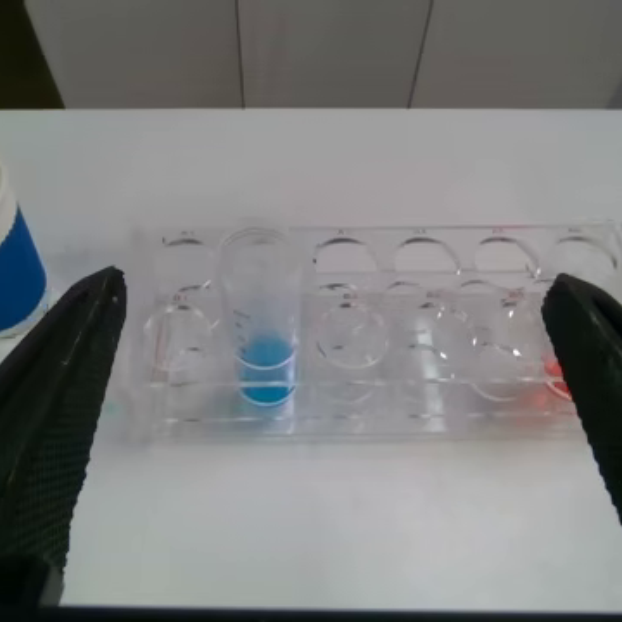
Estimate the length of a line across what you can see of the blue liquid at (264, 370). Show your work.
Real span: about 2.4 cm
Edge pixels: (241, 370), (294, 370)
Span in pixels = 294 - 241 = 53 px
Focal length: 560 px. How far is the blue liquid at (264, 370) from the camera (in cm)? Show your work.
Depth = focal length * real span / span in pixels = 560 * 2.4 / 53 = 25.4 cm
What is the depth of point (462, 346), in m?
0.246
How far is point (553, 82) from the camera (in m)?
1.035
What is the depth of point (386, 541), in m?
0.256
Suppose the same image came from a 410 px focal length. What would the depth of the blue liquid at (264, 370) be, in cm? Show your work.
Depth = focal length * real span / span in pixels = 410 * 2.4 / 53 = 18.6 cm
